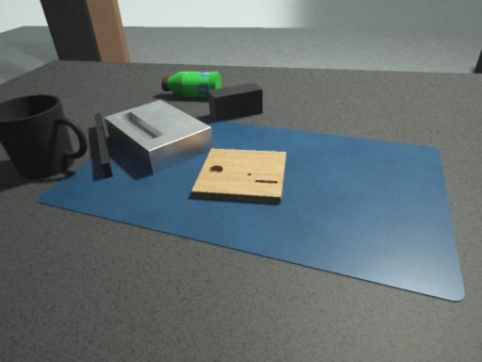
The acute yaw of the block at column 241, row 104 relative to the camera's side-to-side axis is 21 degrees.
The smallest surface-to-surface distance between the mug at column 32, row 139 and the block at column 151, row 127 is 6 centimeters.
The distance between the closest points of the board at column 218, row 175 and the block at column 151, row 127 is 1 centimeter.
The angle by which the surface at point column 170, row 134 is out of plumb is 90 degrees.
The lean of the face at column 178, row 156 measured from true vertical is 0 degrees.
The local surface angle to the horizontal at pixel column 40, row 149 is 85 degrees.
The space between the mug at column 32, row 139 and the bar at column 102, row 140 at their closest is 2 centimeters.
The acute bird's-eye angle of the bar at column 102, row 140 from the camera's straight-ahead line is 20 degrees.
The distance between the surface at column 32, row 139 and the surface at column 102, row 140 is 10 centimeters.
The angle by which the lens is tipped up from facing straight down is 56 degrees.
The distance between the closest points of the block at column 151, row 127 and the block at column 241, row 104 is 6 centimeters.
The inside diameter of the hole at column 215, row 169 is 2 centimeters.
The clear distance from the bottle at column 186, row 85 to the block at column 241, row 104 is 6 centimeters.
